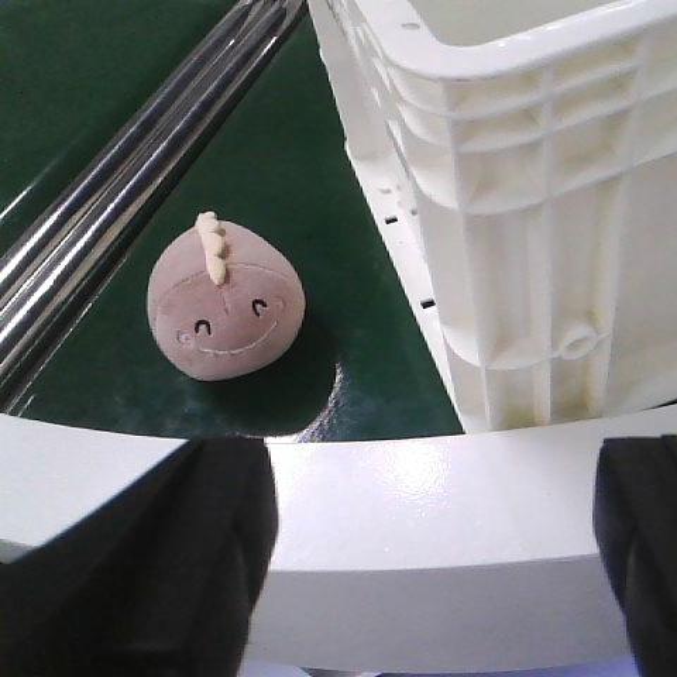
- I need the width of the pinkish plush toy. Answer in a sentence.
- I'd put it at 85 mm.
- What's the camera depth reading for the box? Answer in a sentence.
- I'd estimate 228 mm.
